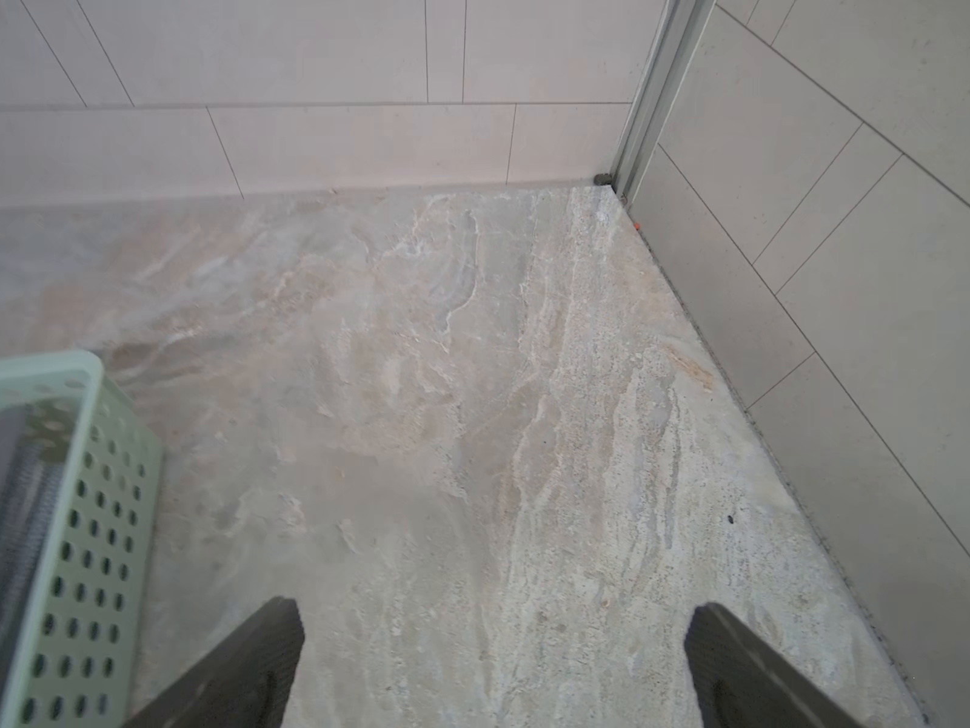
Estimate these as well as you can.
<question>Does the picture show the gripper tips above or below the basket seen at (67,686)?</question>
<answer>above</answer>
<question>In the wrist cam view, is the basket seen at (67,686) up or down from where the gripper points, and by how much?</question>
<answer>down 0.112 meters</answer>
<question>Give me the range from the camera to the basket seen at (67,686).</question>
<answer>approx. 0.184 meters</answer>
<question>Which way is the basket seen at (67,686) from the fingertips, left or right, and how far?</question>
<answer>left 0.196 meters</answer>
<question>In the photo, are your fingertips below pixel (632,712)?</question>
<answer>no</answer>
